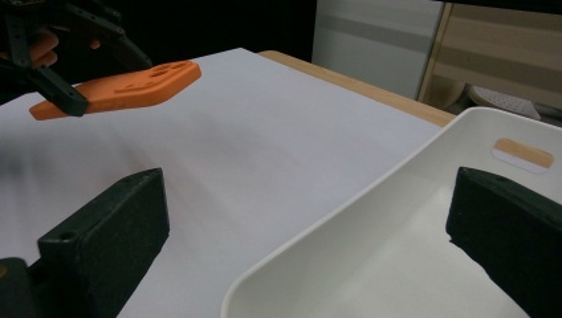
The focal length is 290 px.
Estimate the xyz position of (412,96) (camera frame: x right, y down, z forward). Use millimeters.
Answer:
(684, -323, 1483)

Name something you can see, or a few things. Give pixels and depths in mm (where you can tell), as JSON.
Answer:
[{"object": "orange phone case", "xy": [126, 82]}, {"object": "long white tray", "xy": [371, 219], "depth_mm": 194}]

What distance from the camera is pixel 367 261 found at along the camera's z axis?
22.7 centimetres

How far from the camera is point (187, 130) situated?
0.403 m

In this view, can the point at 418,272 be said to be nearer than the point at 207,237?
Yes

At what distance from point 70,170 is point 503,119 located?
445 millimetres

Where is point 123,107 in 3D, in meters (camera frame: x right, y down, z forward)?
(-0.118, -0.038, 0.217)

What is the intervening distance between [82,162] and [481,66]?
1474mm

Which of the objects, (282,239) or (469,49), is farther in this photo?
(469,49)

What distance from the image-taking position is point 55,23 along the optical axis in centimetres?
25.4

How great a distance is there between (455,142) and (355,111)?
203mm

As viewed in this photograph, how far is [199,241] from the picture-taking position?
25.2 centimetres

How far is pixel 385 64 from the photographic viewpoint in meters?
1.518

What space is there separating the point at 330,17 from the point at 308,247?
173.6 cm

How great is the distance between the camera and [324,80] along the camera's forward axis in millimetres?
596

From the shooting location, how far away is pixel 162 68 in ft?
0.866

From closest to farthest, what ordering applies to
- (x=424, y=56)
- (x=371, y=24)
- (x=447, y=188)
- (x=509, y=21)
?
1. (x=447, y=188)
2. (x=509, y=21)
3. (x=424, y=56)
4. (x=371, y=24)

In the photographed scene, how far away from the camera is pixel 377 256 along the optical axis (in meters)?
0.233
